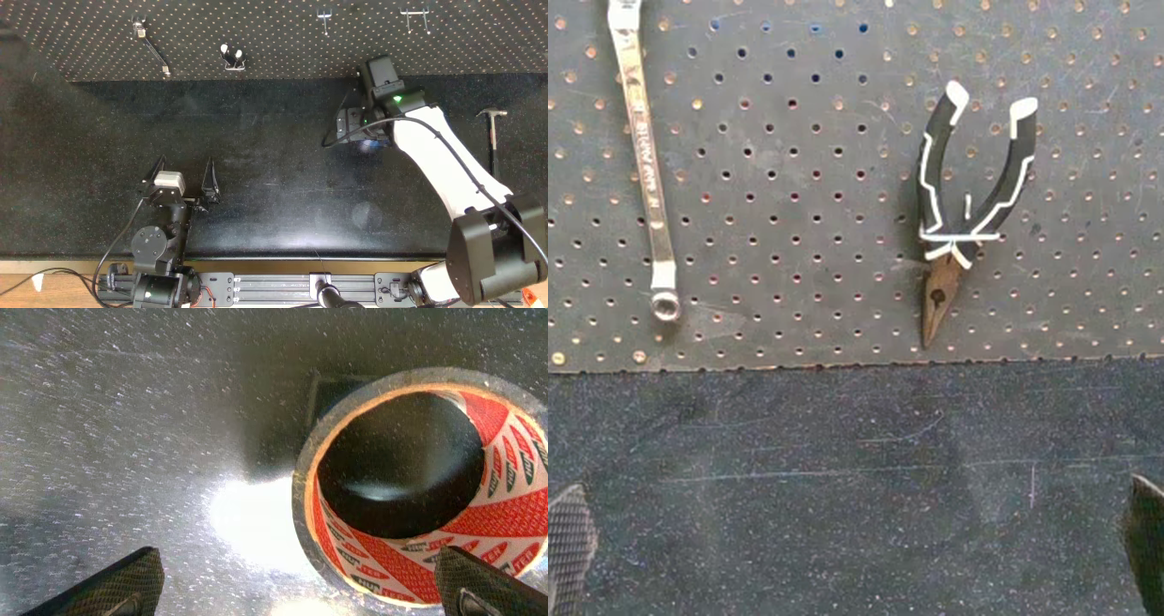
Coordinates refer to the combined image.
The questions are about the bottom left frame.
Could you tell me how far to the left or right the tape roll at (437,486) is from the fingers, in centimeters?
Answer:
Right by 6.6 cm.
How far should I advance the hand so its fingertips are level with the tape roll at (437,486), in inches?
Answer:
About 2.1 in.
